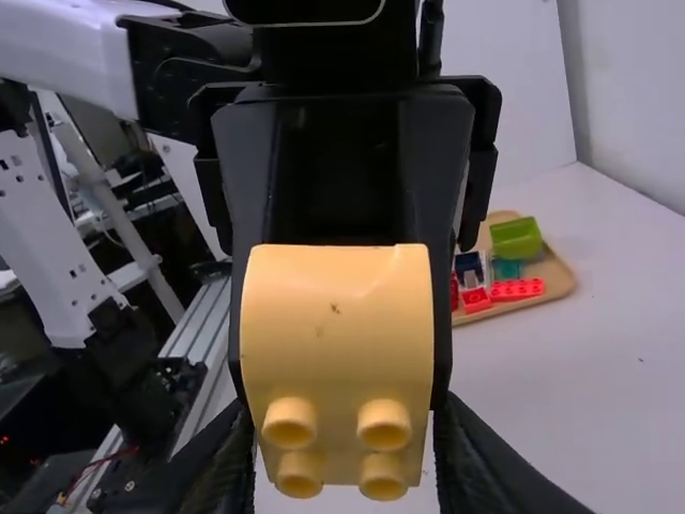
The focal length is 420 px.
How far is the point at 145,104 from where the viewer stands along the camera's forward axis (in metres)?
0.218

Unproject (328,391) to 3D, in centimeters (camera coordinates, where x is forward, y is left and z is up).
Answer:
(6.9, 0.3, -2.1)

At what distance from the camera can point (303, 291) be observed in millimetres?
68

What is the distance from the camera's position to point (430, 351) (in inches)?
2.67

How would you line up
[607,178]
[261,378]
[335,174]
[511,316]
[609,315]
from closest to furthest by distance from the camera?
[261,378], [335,174], [609,315], [511,316], [607,178]

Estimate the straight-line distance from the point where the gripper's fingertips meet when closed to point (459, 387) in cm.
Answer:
38.2

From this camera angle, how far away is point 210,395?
573mm

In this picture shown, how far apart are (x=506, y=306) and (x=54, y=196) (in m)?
0.496

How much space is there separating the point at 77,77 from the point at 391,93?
0.204m

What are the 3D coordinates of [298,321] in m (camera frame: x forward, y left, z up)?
(0.067, 0.007, -0.009)

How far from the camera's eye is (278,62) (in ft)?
0.421

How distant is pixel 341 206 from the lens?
0.401ft

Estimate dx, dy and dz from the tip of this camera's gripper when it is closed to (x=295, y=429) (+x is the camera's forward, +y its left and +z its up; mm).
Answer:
(-23, 9, 6)

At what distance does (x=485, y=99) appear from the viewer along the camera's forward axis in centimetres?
13.4

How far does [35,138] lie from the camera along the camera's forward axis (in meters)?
0.377

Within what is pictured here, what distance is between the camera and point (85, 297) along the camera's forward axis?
398 millimetres

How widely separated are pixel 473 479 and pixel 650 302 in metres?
0.495

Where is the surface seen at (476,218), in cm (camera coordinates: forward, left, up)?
(15.5, -4.9, 1.6)

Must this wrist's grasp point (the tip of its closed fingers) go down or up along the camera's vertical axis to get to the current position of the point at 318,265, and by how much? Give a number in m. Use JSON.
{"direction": "up", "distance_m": 0.034}

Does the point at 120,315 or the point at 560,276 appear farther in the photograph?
the point at 560,276

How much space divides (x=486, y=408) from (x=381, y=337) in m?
0.391

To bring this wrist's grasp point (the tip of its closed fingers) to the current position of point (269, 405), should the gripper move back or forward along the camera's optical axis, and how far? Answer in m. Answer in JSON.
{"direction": "back", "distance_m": 0.024}

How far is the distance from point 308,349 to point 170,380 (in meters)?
0.568

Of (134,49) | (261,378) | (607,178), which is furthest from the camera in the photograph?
(607,178)

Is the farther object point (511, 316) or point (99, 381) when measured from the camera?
point (511, 316)

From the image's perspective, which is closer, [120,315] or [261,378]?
[261,378]

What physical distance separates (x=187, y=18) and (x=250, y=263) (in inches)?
8.59
